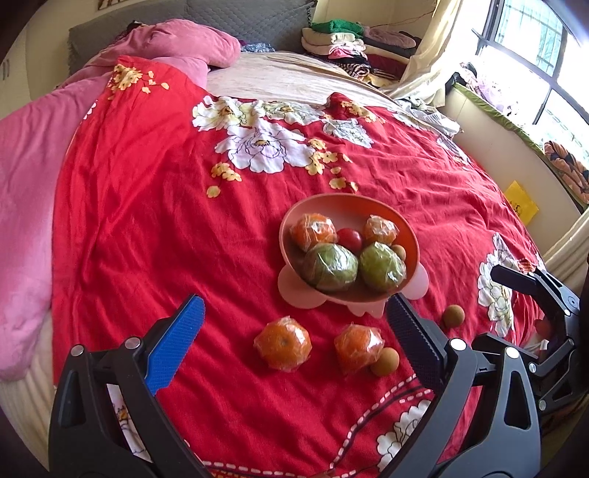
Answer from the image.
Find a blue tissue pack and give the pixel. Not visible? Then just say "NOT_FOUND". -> NOT_FOUND
Distance of the point at 408,278 relative to the point at 399,116? Give it in millimeters. -> 562
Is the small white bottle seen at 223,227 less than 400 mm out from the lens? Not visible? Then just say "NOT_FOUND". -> NOT_FOUND
I want to know how far the bedspread seen at 184,245 is from the camera. Give it in millimeters. Not visible? Then just say "NOT_FOUND". -> 205
Report the point-to-point distance between the point at 175,322 and the point at 260,306. Give it in millimeters. -> 110
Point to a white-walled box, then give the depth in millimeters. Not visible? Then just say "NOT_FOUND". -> NOT_FOUND
